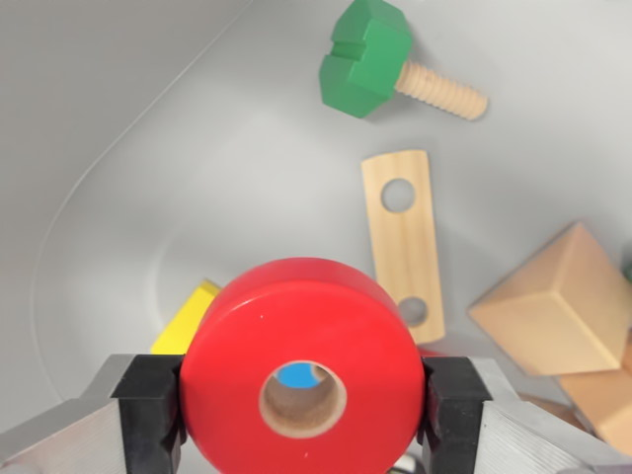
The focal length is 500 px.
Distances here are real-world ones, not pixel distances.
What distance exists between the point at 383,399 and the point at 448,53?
0.132 m

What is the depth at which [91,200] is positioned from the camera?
18.3 cm

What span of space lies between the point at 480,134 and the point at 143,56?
122 mm

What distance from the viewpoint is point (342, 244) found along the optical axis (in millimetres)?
204

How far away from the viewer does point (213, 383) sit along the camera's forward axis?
0.334ft

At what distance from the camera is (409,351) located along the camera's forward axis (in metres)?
0.102

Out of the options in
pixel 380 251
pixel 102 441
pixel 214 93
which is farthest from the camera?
pixel 380 251

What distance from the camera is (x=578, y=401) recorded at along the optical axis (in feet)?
0.652

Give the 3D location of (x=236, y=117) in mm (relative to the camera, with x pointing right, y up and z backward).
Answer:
(-32, 45, -184)

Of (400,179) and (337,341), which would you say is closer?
(337,341)

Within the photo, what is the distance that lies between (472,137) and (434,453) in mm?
129

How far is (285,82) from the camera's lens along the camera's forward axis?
7.15 inches

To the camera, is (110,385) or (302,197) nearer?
(110,385)

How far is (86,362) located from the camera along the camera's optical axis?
0.206 metres

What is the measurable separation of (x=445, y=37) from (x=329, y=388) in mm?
132

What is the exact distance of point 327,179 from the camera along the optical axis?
0.641 feet

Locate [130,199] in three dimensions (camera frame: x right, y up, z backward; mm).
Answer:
(-72, 15, -189)

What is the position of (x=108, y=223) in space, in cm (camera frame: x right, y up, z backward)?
(-8.1, 0.6, -19.0)

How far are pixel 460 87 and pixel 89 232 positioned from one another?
14.5cm

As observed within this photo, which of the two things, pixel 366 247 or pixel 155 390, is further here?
pixel 366 247

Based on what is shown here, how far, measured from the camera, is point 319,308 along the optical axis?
0.098m

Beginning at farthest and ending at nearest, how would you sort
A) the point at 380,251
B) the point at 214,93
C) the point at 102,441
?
1. the point at 380,251
2. the point at 214,93
3. the point at 102,441

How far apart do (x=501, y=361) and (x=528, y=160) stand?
9.1cm
